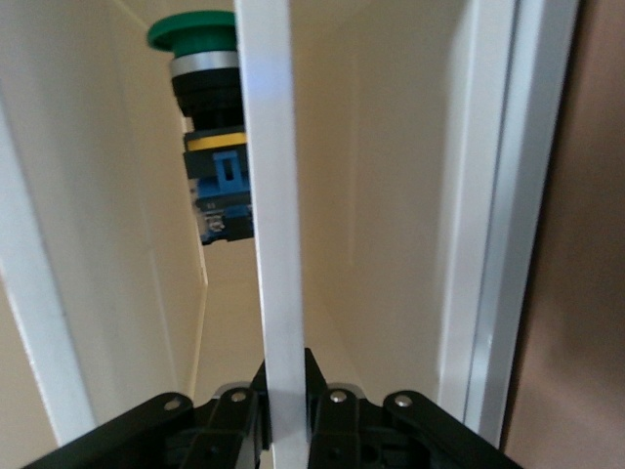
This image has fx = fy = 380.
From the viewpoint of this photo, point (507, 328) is 136 mm away.
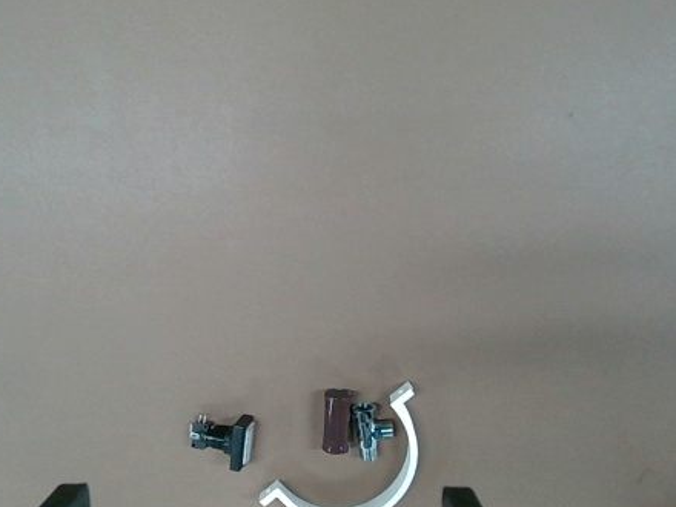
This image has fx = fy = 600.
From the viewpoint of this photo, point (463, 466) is 626 mm away.
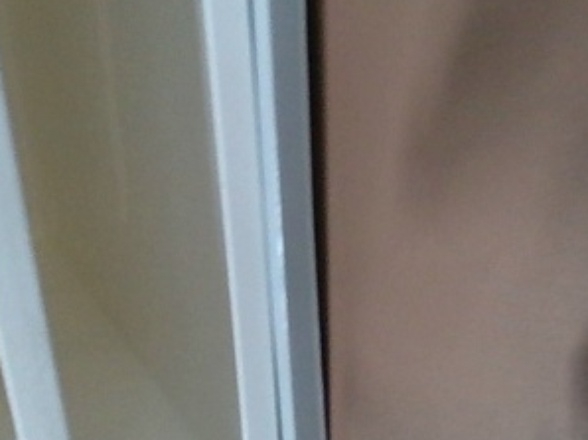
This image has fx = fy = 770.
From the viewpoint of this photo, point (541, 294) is 156 mm away.
